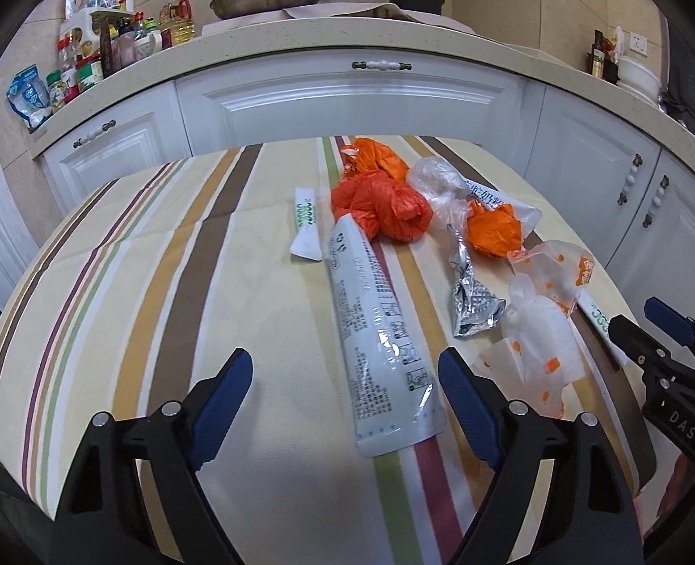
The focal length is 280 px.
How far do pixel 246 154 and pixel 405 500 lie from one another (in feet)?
1.422

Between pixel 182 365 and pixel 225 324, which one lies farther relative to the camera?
pixel 225 324

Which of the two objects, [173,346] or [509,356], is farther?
[173,346]

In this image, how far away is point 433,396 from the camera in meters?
0.120

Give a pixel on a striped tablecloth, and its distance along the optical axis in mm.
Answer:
(175, 269), 194 mm

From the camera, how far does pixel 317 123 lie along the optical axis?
0.477 meters

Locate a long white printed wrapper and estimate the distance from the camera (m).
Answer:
(374, 322), 0.133 m

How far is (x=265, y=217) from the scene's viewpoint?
0.238 meters

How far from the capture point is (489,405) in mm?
72

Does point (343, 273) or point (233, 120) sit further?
point (233, 120)

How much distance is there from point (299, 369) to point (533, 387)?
0.374 ft

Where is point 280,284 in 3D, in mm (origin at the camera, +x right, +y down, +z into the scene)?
(-45, 2, 181)

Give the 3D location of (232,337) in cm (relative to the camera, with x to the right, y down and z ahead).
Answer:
(-6.9, 3.3, 15.3)

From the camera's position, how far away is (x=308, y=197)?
236mm

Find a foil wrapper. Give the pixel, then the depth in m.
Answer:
(471, 296), 0.151 m

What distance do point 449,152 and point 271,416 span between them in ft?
1.296

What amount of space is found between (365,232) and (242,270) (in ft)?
0.307

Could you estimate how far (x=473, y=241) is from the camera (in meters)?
0.178

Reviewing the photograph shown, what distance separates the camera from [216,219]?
240 millimetres

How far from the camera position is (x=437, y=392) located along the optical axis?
0.407 feet
